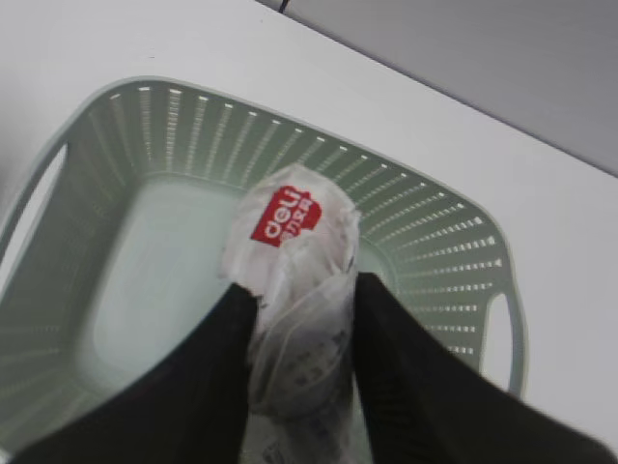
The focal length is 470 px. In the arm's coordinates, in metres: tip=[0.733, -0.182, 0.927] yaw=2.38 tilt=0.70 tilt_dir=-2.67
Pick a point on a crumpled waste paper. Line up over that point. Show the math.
Crumpled waste paper: at (294, 243)
Spot straight below the gripper: (307, 314)
Offset right in the image ≈ -0.007 m
Offset up in the image ≈ 0.015 m
Image right, in the arm's axes = (cos(yaw), sin(yaw)) = (cos(2.38), sin(2.38)) = (-0.724, 0.690)
Image up, in the arm's axes = (-sin(yaw), cos(yaw)) = (-0.690, -0.724)
Move = offset right × image right + offset up × image up = -0.007 × (-0.724, 0.690) + 0.015 × (-0.690, -0.724) = (-0.005, -0.016) m
New position = tip + move = (0.733, -0.182) + (-0.005, -0.016) = (0.728, -0.198) m
Length of the move = √((-0.005)² + (-0.016)²) = 0.017 m
Lined up before moving (within 0.02 m)? 0.017 < 0.02, so yes
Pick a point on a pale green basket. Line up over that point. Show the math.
Pale green basket: at (183, 121)
Spot straight below the gripper: (307, 314)
Offset right in the image ≈ -0.031 m
Offset up in the image ≈ 0.088 m
Image right, in the arm's axes = (cos(yaw), sin(yaw)) = (cos(2.38), sin(2.38)) = (-0.724, 0.690)
Image up, in the arm's axes = (-sin(yaw), cos(yaw)) = (-0.690, -0.724)
Move = offset right × image right + offset up × image up = -0.031 × (-0.724, 0.690) + 0.088 × (-0.690, -0.724) = (-0.038, -0.085) m
New position = tip + move = (0.733, -0.182) + (-0.038, -0.085) = (0.695, -0.267) m
Length of the move = √((-0.038)² + (-0.085)²) = 0.093 m
Lined up before moving (within 0.02 m)? 0.093 ≥ 0.02, so no
